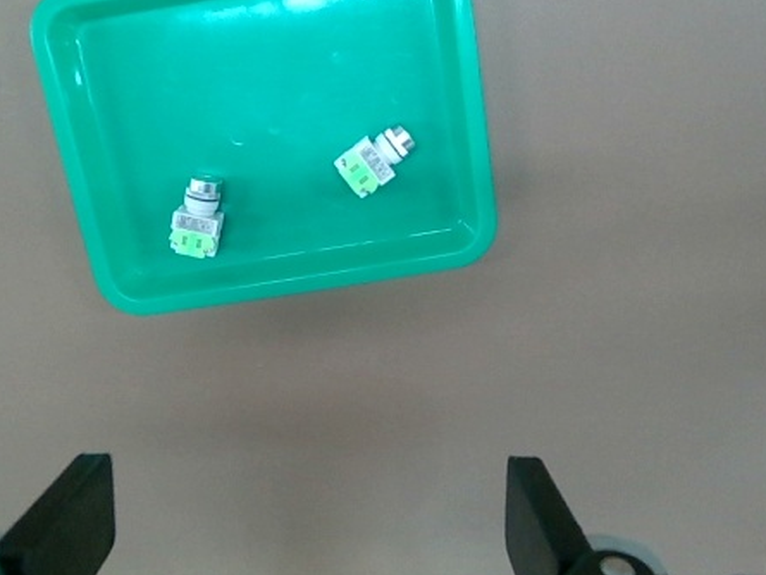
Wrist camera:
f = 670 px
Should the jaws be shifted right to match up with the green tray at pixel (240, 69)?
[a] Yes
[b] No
[b] No
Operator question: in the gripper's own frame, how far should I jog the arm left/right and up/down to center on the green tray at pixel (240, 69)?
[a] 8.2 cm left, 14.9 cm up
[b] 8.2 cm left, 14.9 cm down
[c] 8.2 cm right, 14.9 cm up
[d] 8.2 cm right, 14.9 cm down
[a] 8.2 cm left, 14.9 cm up
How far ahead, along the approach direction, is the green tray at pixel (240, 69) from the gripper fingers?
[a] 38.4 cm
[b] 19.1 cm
[a] 38.4 cm
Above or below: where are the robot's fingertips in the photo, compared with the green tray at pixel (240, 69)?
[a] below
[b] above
[a] below
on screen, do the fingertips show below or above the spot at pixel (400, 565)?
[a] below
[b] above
[b] above
